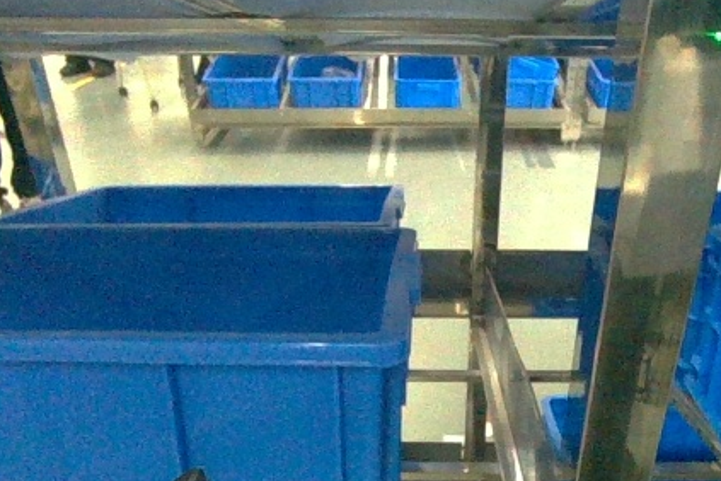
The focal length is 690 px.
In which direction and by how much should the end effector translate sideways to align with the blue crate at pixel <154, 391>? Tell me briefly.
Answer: 17.8 cm left or so.
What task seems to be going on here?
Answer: It looks like bins on a rack are being handled or sorted, though no action is clearly visible.
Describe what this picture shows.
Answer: Large blue plastic bins sit close to the camera by a shiny metal rack, with a row of more blue bins on a low rack across a pale floor.
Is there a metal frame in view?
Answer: Yes, there is.
